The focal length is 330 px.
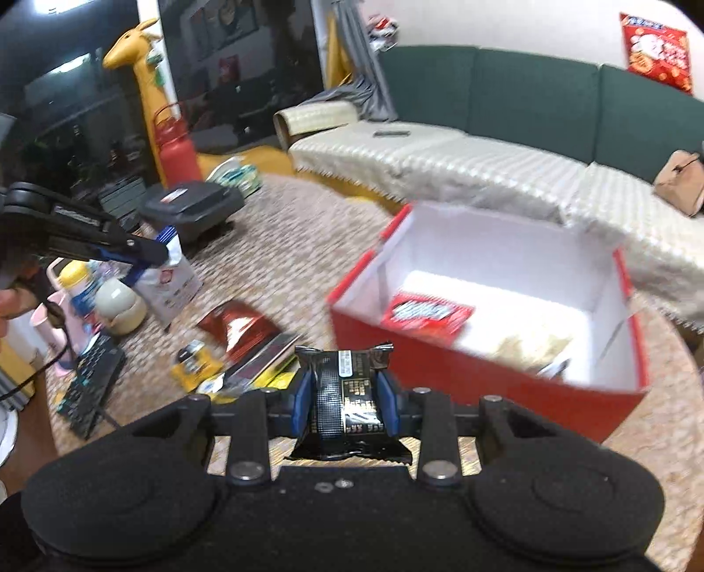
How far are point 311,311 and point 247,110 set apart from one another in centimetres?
188.0

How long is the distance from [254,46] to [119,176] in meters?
1.27

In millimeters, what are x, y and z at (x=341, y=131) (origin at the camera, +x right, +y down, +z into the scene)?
(-24, -861, 1524)

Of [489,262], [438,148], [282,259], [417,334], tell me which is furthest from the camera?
[438,148]

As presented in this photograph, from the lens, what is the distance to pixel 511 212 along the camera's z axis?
88.4cm

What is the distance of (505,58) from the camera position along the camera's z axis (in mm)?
1079

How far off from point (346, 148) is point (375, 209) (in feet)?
2.56

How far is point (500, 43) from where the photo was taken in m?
1.12

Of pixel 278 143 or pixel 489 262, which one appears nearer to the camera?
pixel 489 262

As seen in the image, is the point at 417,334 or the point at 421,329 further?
the point at 421,329

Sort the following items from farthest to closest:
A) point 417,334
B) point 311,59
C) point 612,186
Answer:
point 311,59, point 612,186, point 417,334

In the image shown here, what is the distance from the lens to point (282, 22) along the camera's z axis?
1501 millimetres

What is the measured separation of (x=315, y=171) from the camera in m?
1.44

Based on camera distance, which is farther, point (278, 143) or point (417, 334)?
point (278, 143)

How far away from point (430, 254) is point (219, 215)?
0.37 meters

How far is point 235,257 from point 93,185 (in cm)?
205.4

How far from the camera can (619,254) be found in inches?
10.74

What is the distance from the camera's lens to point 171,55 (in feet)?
3.78

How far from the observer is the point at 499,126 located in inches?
49.44

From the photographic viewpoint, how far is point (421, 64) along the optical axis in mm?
1373

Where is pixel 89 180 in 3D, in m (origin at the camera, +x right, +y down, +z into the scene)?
(-1.781, -0.825, 1.640)

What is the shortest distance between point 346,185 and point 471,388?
4.086ft

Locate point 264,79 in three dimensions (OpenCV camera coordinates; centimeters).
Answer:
(-52.0, -139.9, 170.2)
